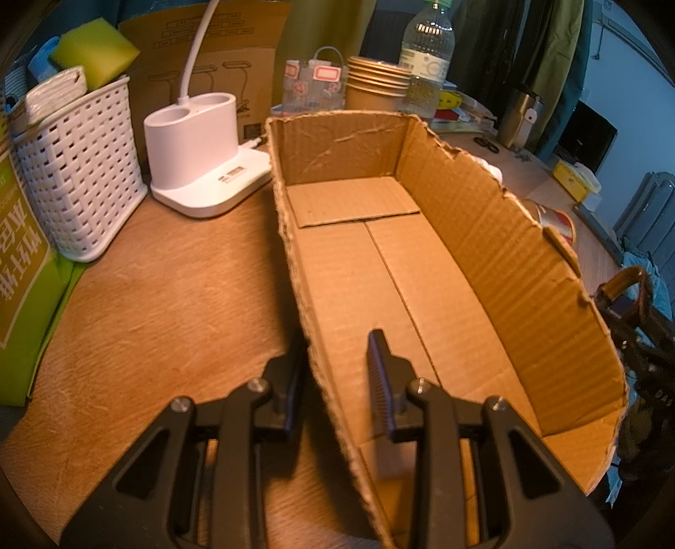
Estimate how far from the lens pixel (271, 193) is. (Unit: inches) roughly 8.0 in
Relative to pixel (274, 395), how far back does pixel (202, 371) sit? (Unit: inches) roughly 1.3 in
Which is further off, pixel (234, 365) or pixel (233, 294)? pixel (233, 294)
How far does pixel (491, 233) lie from the point of view of this shot? (Unit: inches) roughly 5.5 in
How much is the distance from pixel (274, 395) to pixel (271, 193)? (Unit: inches) roughly 6.6 in
What's the depth to pixel (341, 384)? (Unit: inches) roughly 4.6 in
